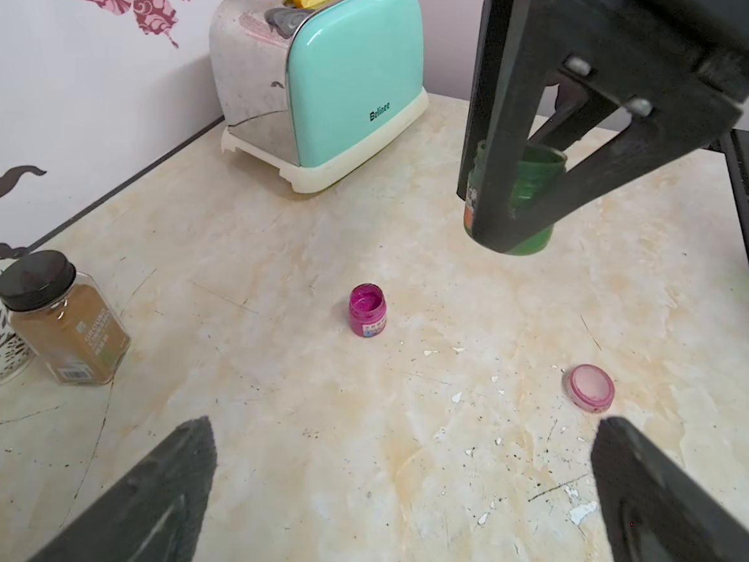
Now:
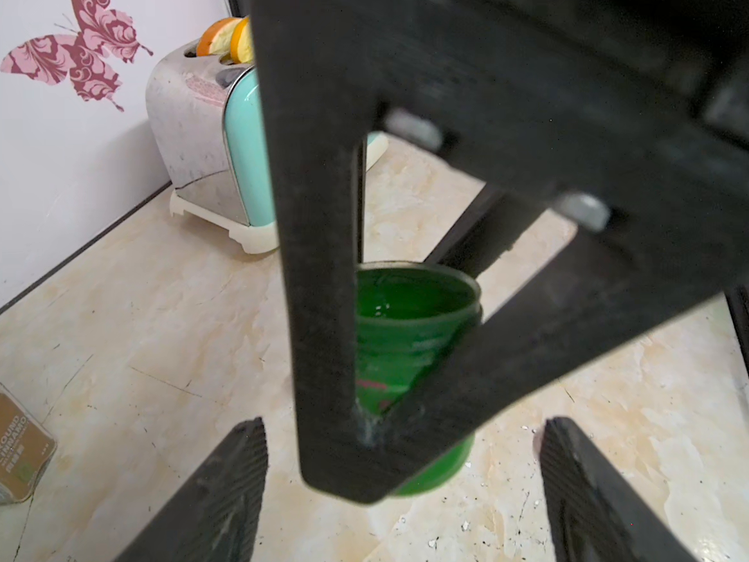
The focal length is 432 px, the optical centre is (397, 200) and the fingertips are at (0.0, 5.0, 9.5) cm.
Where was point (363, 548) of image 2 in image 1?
[407, 449]
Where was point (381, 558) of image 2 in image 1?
[423, 459]
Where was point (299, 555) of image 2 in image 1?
[351, 450]
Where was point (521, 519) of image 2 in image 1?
[549, 440]
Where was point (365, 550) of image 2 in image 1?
[409, 451]
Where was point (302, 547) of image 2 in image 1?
[353, 443]
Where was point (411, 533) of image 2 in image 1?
[449, 442]
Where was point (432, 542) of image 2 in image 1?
[468, 451]
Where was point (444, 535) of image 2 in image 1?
[479, 447]
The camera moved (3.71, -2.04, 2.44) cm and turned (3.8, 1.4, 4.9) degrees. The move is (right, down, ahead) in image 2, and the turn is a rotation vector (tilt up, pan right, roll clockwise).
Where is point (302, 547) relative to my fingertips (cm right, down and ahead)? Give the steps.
In image 1: (353, 443)
Lens distortion: small
Corrected for the turn = (353, 443) rotated by (-3.8, -1.4, -4.9) degrees = (363, 486)
Parallax in x = 363 − 302 = 61 px
Pixels from centre = 363 − 397 = -34 px
Depth = (focal length × move right − pixels from centre × move ahead) / parallax = (432 × 3.71 − (-34) × 2.44) / 61 = (1602.72 − (-82.96)) / 61 = 1685.68 / 61 = 27.6 cm
Right of the camera ≈ -6.1 cm
Down from the camera ≈ 20.9 cm
From the fingertips = (right, down, depth) − fingertips = (-6.1, 20.9, 27.6) − (0.0, 5.0, 9.5) = (-6.1, 15.9, 18.1) cm
If I closed now, would that point be between the fingertips? no
